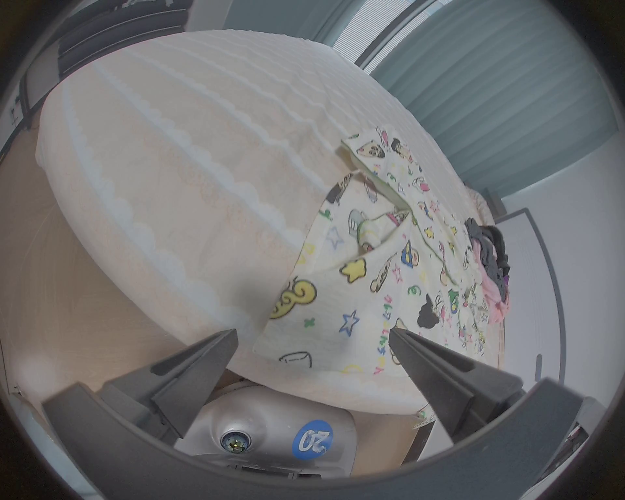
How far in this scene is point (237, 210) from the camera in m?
0.120

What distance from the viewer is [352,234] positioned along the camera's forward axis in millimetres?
170

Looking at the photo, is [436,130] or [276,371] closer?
[276,371]

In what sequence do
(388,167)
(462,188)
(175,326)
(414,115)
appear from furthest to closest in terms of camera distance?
(414,115)
(462,188)
(388,167)
(175,326)

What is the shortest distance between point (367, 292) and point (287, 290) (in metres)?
0.077

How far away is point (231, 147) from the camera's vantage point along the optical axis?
0.135m

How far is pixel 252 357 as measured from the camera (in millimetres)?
100

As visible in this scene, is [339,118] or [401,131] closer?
[339,118]

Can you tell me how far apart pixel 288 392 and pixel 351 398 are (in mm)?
68

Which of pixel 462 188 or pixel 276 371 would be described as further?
pixel 462 188

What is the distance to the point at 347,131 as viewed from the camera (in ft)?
0.835

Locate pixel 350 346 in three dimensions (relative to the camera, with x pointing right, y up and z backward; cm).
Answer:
(3.2, -7.8, -12.5)

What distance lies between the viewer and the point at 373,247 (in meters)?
0.177

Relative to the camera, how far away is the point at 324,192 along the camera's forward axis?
173 mm

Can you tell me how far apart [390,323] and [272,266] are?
13.0 cm

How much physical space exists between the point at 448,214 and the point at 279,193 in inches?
16.17

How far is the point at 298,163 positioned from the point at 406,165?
235 millimetres

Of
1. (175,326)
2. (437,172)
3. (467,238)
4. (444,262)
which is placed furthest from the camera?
(437,172)

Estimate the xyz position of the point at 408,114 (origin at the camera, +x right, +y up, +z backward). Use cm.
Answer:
(56.3, 79.4, -73.6)

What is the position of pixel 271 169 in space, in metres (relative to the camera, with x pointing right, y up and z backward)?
(-0.038, 0.076, -0.149)

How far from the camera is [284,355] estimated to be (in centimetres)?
10.0

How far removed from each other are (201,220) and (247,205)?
0.037 meters

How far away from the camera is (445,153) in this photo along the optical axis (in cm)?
113.3
